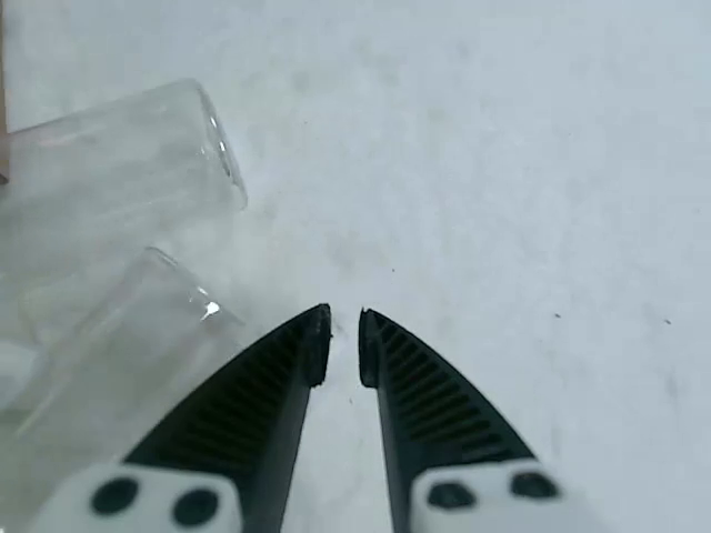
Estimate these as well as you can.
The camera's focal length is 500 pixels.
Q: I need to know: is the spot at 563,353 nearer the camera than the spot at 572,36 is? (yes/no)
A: Yes
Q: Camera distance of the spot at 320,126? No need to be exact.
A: Roughly 8 inches
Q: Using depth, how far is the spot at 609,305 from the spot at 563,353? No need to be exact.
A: Roughly 1 inch
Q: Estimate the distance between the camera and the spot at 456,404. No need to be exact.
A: Roughly 4 inches
